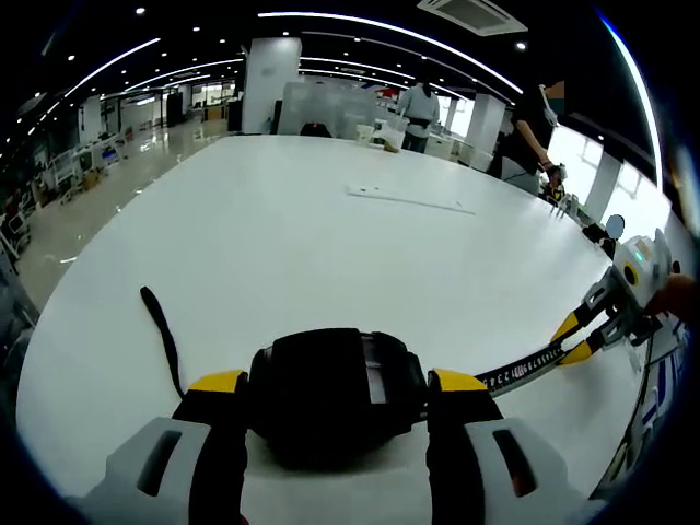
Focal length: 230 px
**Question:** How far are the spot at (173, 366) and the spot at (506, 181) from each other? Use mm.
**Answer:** 1617mm

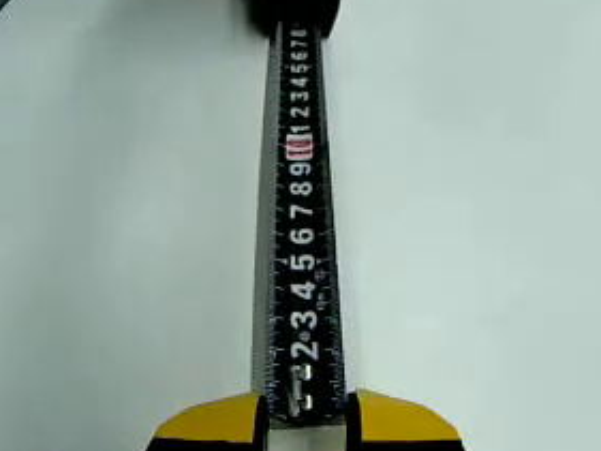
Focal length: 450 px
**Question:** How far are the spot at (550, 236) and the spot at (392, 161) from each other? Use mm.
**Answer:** 77mm

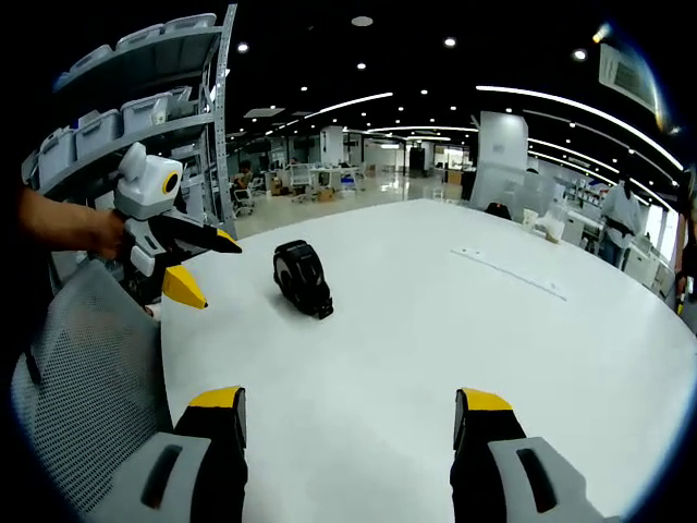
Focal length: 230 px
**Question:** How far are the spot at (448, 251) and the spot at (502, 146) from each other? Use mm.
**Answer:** 5686mm

